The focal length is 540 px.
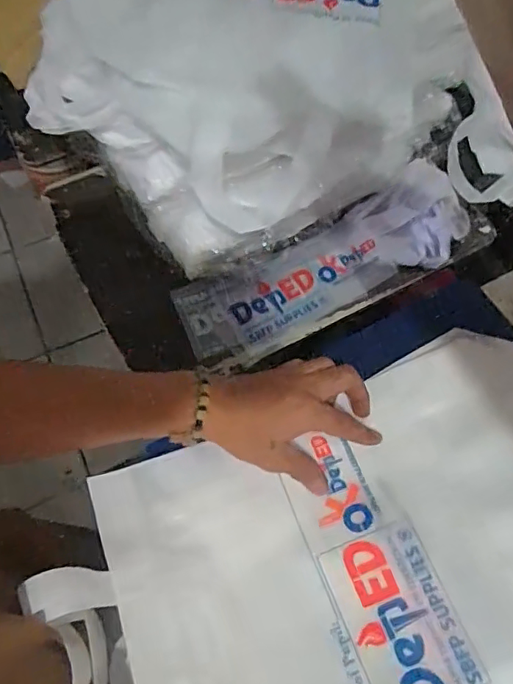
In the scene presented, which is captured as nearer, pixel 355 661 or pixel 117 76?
pixel 355 661

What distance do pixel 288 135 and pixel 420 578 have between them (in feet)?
1.39

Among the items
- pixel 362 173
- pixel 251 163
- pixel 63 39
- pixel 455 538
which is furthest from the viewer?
pixel 362 173

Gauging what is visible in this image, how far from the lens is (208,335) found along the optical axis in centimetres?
68.3

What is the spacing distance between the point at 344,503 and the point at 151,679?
0.20m

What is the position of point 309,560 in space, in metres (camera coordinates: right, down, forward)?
(0.044, 0.180, 0.443)

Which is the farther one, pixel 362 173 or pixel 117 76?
pixel 362 173

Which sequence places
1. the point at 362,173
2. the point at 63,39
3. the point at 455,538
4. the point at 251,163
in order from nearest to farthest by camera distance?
the point at 455,538 → the point at 251,163 → the point at 63,39 → the point at 362,173

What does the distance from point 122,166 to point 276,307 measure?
0.28 metres

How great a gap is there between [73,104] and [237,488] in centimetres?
47.2

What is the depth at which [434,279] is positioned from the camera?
71.6 centimetres

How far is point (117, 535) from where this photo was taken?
427mm

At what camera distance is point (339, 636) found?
415 millimetres

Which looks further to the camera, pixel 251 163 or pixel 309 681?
pixel 251 163

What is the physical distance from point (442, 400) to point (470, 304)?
9.88 inches

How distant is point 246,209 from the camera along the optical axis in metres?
0.57

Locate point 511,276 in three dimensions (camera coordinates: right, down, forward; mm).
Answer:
(342, -88, 720)

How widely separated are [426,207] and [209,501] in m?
0.51

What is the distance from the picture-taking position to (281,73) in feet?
1.76

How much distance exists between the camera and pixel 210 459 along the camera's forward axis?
1.554ft

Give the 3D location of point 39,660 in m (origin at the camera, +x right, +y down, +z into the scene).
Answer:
(-0.141, 0.206, 0.348)

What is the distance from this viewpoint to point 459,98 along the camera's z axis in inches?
30.65

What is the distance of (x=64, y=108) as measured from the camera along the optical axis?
0.62 m
